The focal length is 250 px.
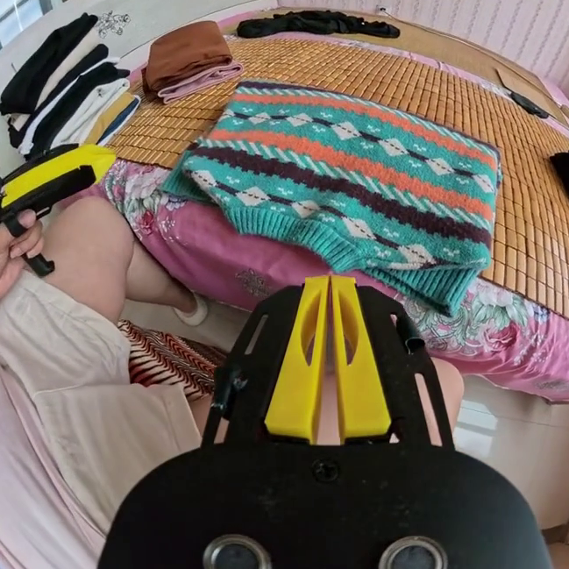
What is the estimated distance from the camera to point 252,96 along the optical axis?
360mm

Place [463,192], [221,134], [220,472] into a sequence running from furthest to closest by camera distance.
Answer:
1. [221,134]
2. [463,192]
3. [220,472]

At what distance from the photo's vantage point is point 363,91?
46.6cm

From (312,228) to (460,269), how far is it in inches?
7.55

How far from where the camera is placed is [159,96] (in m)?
0.555

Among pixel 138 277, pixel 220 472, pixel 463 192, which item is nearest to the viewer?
pixel 220 472

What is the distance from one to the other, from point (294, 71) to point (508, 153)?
23.36 inches

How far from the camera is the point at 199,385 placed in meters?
0.314

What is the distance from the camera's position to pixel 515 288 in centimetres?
25.8

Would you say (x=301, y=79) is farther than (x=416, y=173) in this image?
Yes

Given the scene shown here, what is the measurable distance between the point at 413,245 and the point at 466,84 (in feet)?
2.575

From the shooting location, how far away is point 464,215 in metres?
0.249

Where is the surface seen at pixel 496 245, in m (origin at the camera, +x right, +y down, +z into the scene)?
(0.322, -0.058, 0.283)

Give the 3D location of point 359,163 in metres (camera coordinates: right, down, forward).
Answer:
(0.098, -0.166, 0.302)

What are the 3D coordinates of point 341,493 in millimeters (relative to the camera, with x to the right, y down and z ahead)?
(10, 43, 39)

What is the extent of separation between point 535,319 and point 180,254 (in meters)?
0.596

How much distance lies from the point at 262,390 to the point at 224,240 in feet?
1.036

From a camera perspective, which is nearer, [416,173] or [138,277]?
[416,173]

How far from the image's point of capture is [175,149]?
0.428 m

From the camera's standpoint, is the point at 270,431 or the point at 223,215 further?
the point at 223,215

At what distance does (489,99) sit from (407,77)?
29.6 centimetres

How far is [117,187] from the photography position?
1.408ft

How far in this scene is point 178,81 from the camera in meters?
0.497
